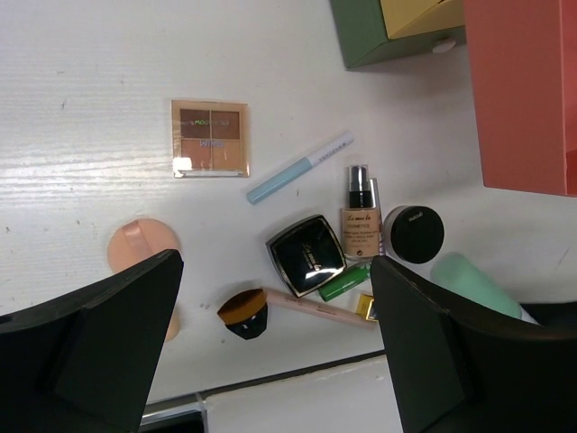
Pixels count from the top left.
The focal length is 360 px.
What is the depth gap between the gripper fingertips and the green tube seen at (357,274), along the approach direction only? Reply in plain English.
About 10.6 cm, forward only.

What's the forward offset of the foundation bottle seen at (361,232) from the fingertips along the tool axis? Reply in plain English.
About 12.8 cm, forward only.

The square black compact seen at (307,256) closer than 50 cm to the fingertips?
yes

left or right of the gripper, the foundation bottle seen at (361,232)? Reply in plain English.
Easy: right.

Give the horizontal offset in the image from the fingertips to the green tube seen at (357,274). Reply in plain English.
From here, 7.6 cm right.

